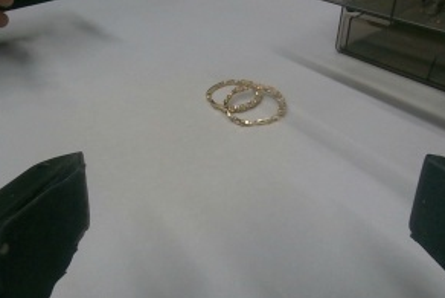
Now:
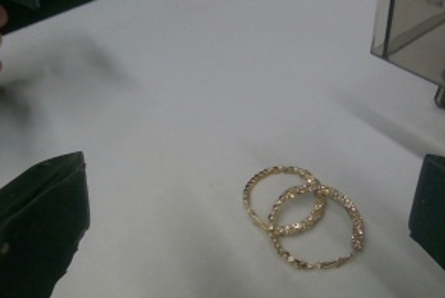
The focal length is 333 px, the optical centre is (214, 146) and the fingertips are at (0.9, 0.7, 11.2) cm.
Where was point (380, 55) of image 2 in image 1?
out of view
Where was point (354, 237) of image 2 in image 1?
[279, 109]
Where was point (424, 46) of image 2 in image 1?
out of view
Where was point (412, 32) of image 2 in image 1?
out of view
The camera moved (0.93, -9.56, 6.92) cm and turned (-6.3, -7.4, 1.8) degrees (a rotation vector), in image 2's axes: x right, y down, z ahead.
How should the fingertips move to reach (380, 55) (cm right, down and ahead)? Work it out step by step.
Same point in image 1: out of view, so can't triangulate
Depth ~ 13.5 cm
Right of the camera = (x - centre x) * depth / focal length = (380 - 214) * 13.5 / 333 = 6.7 cm
Down from the camera = (y - centre y) * depth / focal length = (55 - 146) * 13.5 / 333 = -3.7 cm
From the fingertips = (right, down, depth) - fingertips = (6.7, -3.7, 13.5) - (0.9, 0.7, 11.2) = (5.8, -4.4, 2.3) cm
Between the fingers? no
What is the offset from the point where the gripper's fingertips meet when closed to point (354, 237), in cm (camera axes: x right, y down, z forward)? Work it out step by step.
Same point in image 1: (279, 109)
Lens distortion: small
Without the rotation = (279, 109) rotated by (6.3, 7.4, -1.8) degrees = (325, 66)
Parallax in y = 66 - 237 = -171 px
Pixels from centre = 66 - 146 = -80 px
Depth = (focal length * move down - pixels from centre * move ahead) / parallax = (333 * (-9.56) - (-80) * 6.92) / (-171) = (-3183.48 - (-553.6)) / (-171) = -2629.88 / (-171) = 15.4 cm
Right of the camera = (x - centre x) * depth / focal length = (354 - 214) * 15.4 / 333 = 6.5 cm
Down from the camera = (y - centre y) * depth / focal length = (237 - 146) * 15.4 / 333 = 4.2 cm
From the fingertips = (right, down, depth) - fingertips = (6.5, 4.2, 15.4) - (0.9, 0.7, 11.2) = (5.6, 3.5, 4.2) cm
Between the fingers? no
